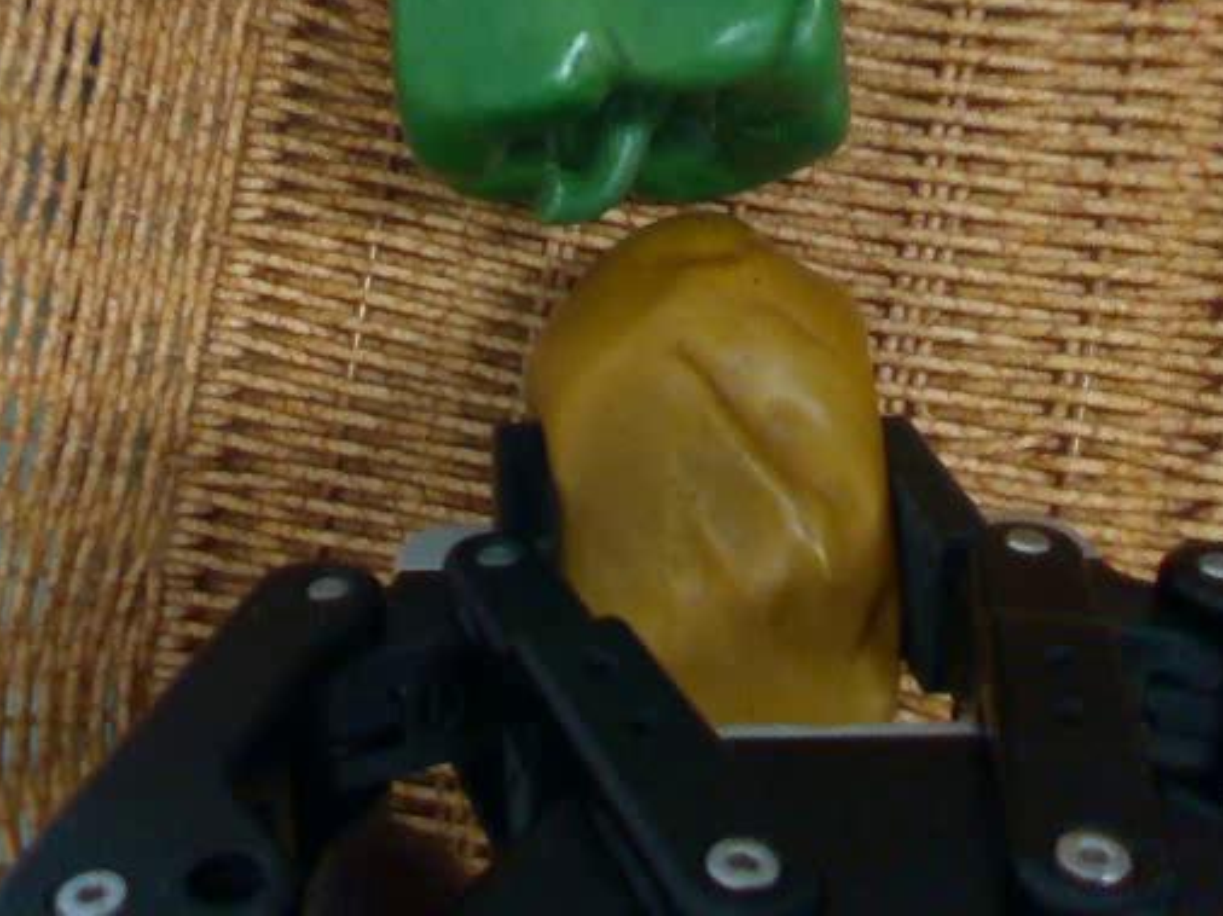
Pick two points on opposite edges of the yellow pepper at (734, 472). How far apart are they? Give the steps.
Actual size ~ 3.9 cm
Edges: (556, 488), (883, 459)
Apparent size = sqrt((883 - 556)**2 + (488 - 459)**2) = 328 px
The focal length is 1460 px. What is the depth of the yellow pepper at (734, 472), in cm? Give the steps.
Distance = focal length * actual size / apparent size = 1460 * 3.9 / 328 = 17.4 cm
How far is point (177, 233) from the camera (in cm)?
25.6
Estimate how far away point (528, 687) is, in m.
0.121
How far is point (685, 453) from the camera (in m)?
0.170
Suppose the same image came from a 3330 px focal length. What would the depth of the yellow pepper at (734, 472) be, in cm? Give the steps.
Distance = focal length * actual size / apparent size = 3330 * 3.9 / 328 = 39.6 cm
